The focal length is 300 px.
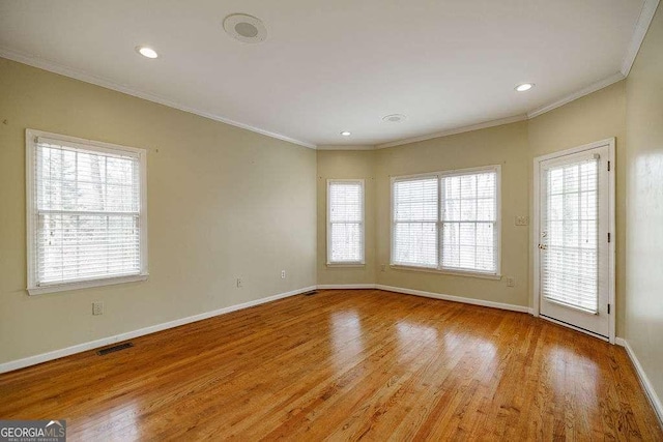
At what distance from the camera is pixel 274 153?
487cm

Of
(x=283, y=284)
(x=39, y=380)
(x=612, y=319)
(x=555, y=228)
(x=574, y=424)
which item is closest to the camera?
(x=574, y=424)

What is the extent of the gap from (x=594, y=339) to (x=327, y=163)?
4437mm

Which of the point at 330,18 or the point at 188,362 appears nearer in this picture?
the point at 330,18

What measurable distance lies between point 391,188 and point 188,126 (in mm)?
3397

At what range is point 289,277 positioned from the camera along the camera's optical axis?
201 inches

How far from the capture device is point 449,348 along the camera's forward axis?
2.97 metres

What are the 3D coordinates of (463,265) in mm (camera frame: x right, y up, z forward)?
(2056, -693, 4633)

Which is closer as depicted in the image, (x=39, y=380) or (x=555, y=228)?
(x=39, y=380)

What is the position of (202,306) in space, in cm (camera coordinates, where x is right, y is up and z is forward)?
(-168, -112, 389)

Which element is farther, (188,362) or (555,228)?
(555,228)

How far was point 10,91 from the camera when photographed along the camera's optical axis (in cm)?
255

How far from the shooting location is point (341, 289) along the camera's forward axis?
5566 mm

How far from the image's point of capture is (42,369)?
8.39 ft

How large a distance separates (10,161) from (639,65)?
5332mm

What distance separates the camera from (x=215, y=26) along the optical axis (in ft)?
7.28

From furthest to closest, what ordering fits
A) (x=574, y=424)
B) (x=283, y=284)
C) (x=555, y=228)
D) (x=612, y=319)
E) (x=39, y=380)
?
(x=283, y=284) > (x=555, y=228) > (x=612, y=319) > (x=39, y=380) > (x=574, y=424)

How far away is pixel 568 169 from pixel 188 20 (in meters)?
4.12

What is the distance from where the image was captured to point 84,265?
2.93m

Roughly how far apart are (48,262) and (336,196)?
13.2 ft

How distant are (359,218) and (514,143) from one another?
2707mm

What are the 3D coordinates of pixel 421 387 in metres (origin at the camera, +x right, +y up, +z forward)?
(0.68, -1.27, 2.27)

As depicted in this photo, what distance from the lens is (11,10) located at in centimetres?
206
